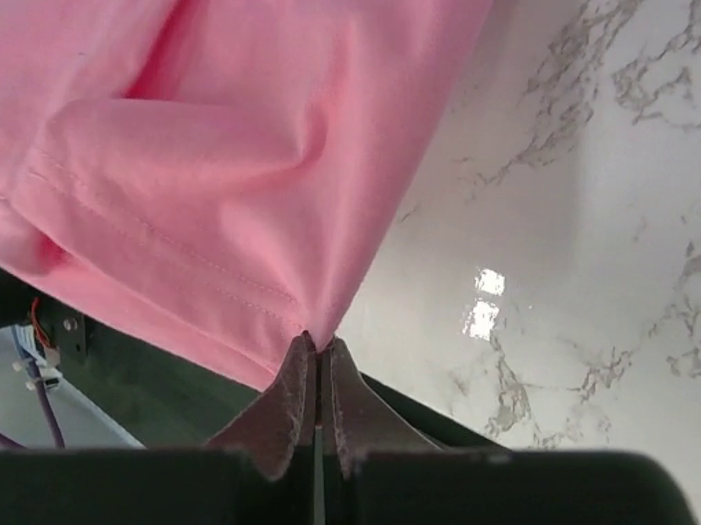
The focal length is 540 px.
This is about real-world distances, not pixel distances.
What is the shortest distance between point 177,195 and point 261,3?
0.278 feet

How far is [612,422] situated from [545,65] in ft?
0.40

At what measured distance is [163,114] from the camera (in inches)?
6.56

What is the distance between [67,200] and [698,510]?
0.748 ft

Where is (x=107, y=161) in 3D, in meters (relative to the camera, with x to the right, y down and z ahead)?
(-0.077, -0.032, 0.166)

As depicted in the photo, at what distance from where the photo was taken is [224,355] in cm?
16.6

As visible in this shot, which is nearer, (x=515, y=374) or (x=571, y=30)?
(x=571, y=30)

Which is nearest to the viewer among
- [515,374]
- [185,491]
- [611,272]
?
[185,491]

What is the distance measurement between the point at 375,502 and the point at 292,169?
0.12 metres

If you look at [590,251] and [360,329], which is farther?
[360,329]

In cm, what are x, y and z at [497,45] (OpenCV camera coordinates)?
(4.9, -7.3, 18.3)

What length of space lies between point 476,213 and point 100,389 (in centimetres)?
33.7

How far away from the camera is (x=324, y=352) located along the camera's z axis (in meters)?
0.13

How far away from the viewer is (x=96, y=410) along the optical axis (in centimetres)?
41.8

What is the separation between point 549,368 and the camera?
19.5 cm

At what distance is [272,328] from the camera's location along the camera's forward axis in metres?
0.15

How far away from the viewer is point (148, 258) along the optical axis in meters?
0.17

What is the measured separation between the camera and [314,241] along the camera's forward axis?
0.461 feet

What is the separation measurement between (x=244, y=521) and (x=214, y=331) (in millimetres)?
128

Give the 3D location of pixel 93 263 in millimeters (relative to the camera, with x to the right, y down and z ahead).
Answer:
(-83, 0, 170)

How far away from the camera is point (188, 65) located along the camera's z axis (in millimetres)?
200

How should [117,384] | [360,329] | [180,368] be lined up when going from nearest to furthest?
[360,329] → [180,368] → [117,384]

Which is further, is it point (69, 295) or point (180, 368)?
point (180, 368)
